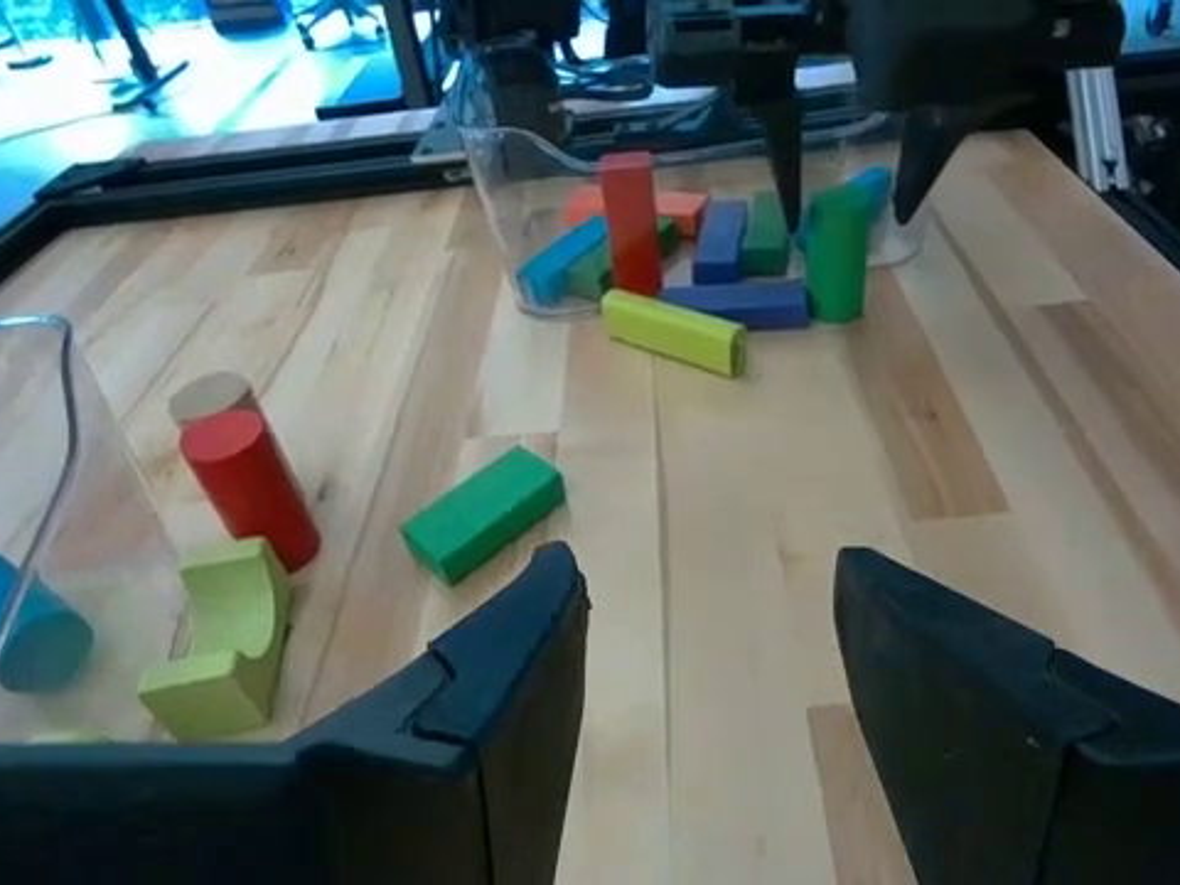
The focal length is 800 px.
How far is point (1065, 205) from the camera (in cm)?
47.1
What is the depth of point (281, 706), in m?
0.266
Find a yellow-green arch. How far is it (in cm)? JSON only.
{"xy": [212, 662], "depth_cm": 24.7}
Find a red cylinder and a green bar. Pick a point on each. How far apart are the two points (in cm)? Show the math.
Red cylinder: at (247, 483), depth ~ 28.5 cm
Green bar: at (480, 512), depth ~ 30.6 cm
Offset across the image ~ 8.1 cm
Depth offset = 30.6 - 28.5 = 2.1 cm
Total distance = sqrt(offset across the image**2 + depth offset**2) = sqrt(8.1**2 + 2.1**2) = 8.4 cm
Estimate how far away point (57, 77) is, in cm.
378.4
